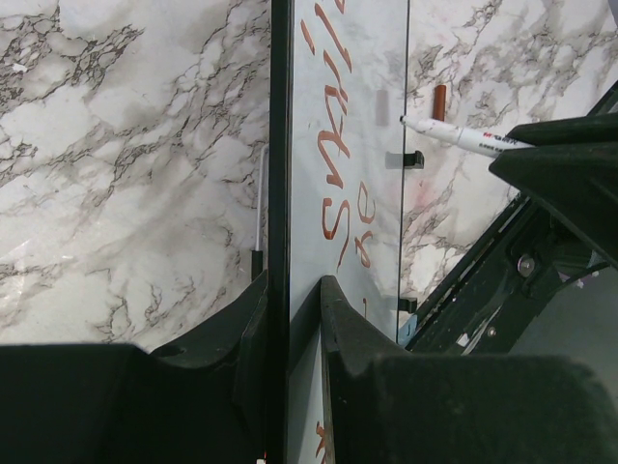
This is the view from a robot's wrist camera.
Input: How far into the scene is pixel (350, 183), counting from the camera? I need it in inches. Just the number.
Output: 7.0
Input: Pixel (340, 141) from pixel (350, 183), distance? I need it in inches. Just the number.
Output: 1.0
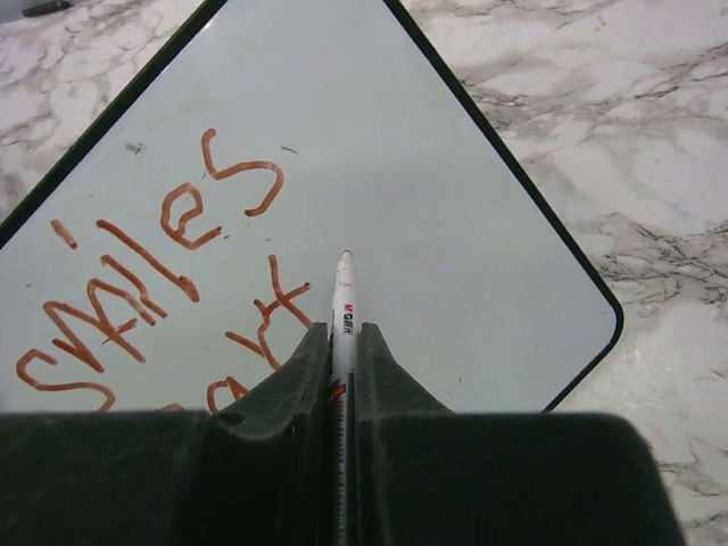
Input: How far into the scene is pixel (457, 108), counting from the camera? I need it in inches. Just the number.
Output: 8.6
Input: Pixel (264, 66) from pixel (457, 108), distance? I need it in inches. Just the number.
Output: 3.7
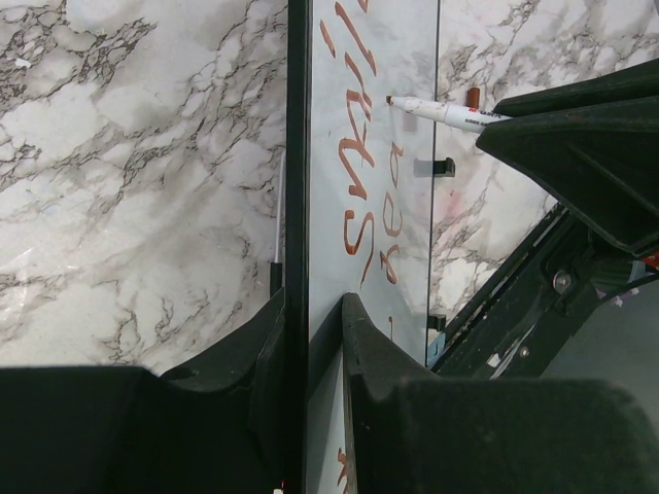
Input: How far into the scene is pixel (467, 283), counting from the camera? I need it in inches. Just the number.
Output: 17.2
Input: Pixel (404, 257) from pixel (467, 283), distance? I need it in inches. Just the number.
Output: 8.4
